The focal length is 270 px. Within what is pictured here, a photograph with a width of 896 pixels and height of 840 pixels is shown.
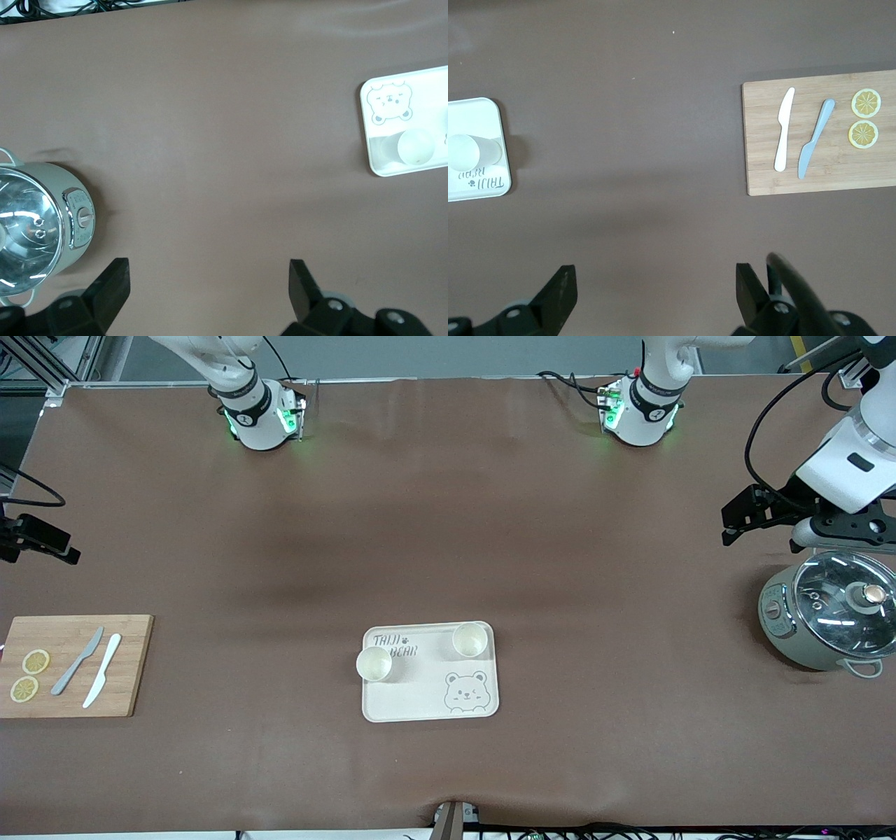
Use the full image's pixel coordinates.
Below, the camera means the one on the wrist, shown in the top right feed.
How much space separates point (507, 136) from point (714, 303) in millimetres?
600

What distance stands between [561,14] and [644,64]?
206 mm

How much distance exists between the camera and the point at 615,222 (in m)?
0.61

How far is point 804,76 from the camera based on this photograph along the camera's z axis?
1.847 ft

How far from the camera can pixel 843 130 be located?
557 mm

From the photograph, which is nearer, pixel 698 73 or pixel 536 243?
pixel 698 73

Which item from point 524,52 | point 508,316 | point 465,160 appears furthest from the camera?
point 524,52

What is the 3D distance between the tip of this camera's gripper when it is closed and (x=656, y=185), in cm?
43.5

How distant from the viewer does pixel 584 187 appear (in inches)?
23.80

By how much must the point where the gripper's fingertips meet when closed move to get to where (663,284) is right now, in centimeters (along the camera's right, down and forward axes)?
(-1.2, 20.4, 45.2)

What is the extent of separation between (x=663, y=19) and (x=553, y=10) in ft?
0.78

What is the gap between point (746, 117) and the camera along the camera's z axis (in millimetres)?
564

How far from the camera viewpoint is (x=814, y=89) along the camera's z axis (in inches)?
21.72

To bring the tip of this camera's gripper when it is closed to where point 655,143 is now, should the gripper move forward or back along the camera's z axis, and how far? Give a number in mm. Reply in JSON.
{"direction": "forward", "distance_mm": 425}

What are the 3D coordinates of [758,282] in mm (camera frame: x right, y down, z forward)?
(39, 52, 124)

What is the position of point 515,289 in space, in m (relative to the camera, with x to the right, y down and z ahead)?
(-0.371, 0.284, 0.633)

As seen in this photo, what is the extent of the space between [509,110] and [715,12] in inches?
19.42

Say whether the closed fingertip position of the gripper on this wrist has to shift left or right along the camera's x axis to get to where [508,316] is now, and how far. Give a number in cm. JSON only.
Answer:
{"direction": "left", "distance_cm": 5.1}

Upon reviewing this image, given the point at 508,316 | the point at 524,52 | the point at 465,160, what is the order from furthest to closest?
the point at 524,52 → the point at 465,160 → the point at 508,316

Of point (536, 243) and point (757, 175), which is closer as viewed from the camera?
point (757, 175)

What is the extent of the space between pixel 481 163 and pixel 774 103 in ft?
2.01

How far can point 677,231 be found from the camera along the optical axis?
0.60 meters

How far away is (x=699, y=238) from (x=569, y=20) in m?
0.55

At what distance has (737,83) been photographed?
0.57 m

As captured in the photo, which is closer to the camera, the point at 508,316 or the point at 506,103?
the point at 508,316

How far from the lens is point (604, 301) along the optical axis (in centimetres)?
62.6

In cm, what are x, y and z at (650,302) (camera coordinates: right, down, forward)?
(-5.3, 30.8, 62.2)
